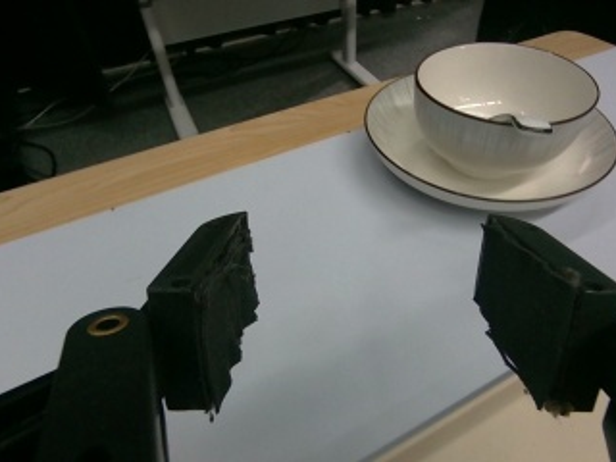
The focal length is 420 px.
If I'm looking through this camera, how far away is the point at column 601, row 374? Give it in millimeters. 72 millimeters or so.
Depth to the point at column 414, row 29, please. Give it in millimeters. The point at column 414, row 29 sits about 2098 millimeters away.
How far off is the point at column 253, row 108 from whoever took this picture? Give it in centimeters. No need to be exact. It's 163 centimeters away.
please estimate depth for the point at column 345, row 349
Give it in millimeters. I'd say 221 millimeters.
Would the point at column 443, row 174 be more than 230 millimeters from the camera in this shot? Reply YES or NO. YES.
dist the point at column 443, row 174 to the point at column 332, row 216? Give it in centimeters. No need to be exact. It's about 9 centimeters.
